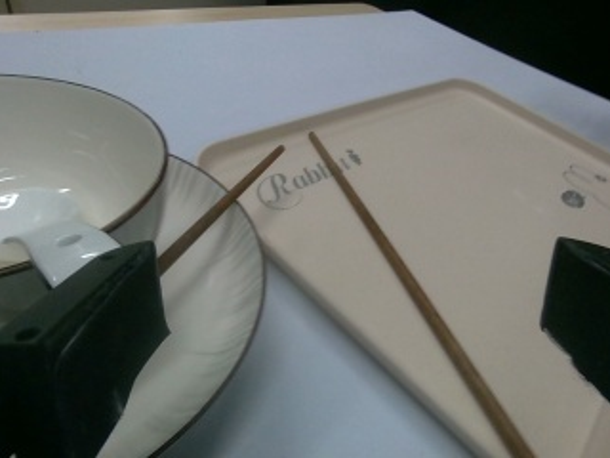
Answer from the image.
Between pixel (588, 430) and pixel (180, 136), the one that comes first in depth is pixel (588, 430).
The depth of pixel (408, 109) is 403 mm.
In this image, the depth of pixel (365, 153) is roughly 326 mm.
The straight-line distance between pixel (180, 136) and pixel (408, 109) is 225 mm.
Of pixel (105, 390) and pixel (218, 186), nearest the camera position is pixel (105, 390).
